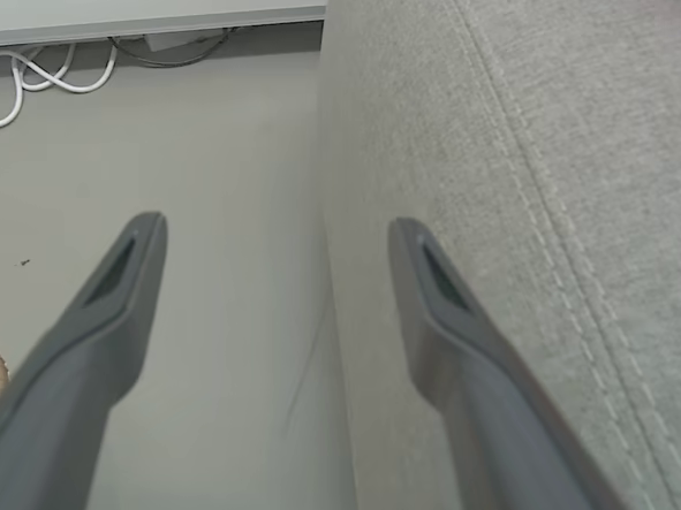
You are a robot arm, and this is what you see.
(1) Camera-to-spot at x=551, y=109 range?
Solution: From the viewpoint of this photo, the spot at x=551, y=109 is 175 mm away.
(2) Estimate depth: the spot at x=319, y=377.
Solution: The distance from the camera to the spot at x=319, y=377 comes out to 479 mm.
(3) Is it the case that the spot at x=356, y=295 lies farther from the camera than the spot at x=316, y=52?
Solution: nope
(4) Quick one: the spot at x=617, y=25 or the spot at x=620, y=236, which is farther out from the camera?
Solution: Between the spot at x=620, y=236 and the spot at x=617, y=25, the more distant from the lens is the spot at x=617, y=25.
